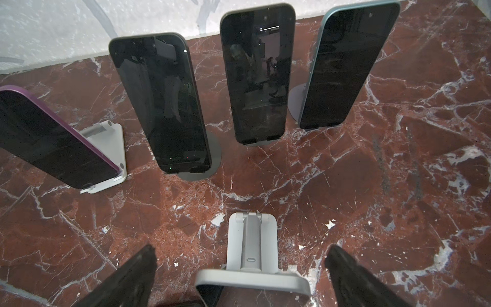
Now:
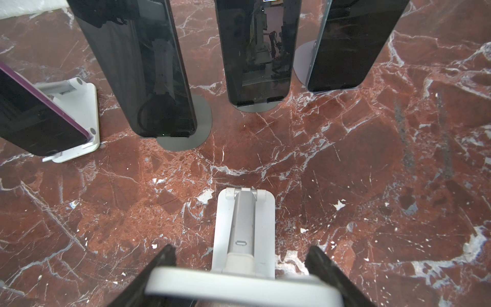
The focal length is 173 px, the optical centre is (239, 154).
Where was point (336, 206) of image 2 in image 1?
[328, 225]
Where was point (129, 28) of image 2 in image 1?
[165, 101]
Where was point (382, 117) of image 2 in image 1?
[363, 148]
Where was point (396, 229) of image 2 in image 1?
[378, 243]
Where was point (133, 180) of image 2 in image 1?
[156, 207]
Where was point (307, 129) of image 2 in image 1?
[301, 160]
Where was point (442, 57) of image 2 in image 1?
[410, 96]
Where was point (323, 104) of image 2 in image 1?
[314, 137]
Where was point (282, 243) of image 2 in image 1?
[283, 258]
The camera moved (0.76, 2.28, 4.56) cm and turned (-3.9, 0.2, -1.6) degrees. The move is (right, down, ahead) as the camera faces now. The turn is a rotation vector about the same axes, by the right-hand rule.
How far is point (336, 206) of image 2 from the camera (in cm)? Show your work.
Same point in image 1: (328, 225)
Lens distortion: small
Corrected for the turn = (328, 225) rotated by (3.9, -0.2, 1.6) degrees = (323, 214)
Disparity in x = 323 - 336 = -13 px
Pixels from centre = 323 - 239 = 84 px
Depth = (focal length * move right - pixels from centre * move ahead) / disparity = (173 * 0.76 - 84 * 4.56) / (-13) = (131.48 - 383.04) / (-13) = -251.56 / (-13) = 19.4 cm
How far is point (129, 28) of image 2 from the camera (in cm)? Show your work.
Same point in image 1: (165, 101)
Lens distortion: small, but non-square pixels can throw off triangulation
Estimated depth: about 12.9 cm
